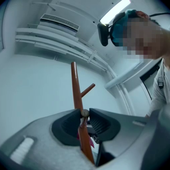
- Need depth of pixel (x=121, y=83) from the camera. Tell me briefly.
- About 1.662 m from the camera.
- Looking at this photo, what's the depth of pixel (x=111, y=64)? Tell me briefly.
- Around 2.001 m.
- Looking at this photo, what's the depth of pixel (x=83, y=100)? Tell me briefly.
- Close to 0.946 m.
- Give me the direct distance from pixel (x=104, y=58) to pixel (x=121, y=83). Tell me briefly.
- About 1.276 m, straight-line.
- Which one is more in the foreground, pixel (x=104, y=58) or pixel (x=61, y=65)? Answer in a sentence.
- The closer one is pixel (x=61, y=65).
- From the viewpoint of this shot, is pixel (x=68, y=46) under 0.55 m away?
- No
